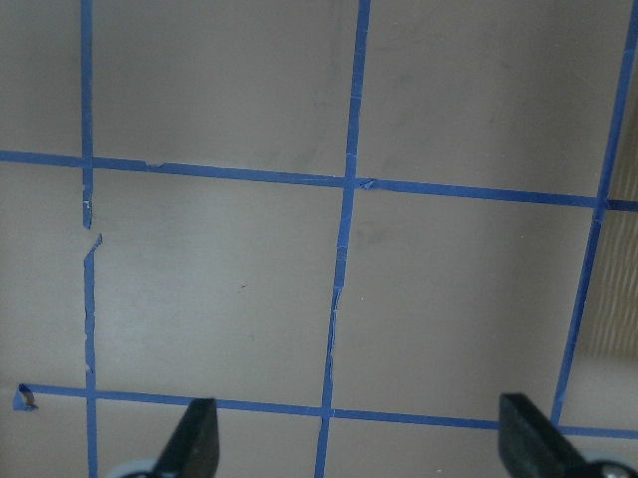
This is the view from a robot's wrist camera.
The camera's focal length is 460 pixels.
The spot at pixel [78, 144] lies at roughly 43.0 cm from the camera.
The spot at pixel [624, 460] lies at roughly 49.3 cm from the camera.
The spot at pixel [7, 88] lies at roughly 42.0 cm from the camera.
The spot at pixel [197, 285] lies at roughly 45.7 cm from the camera.
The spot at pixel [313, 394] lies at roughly 48.1 cm from the camera.
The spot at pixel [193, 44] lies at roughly 41.0 cm from the camera.
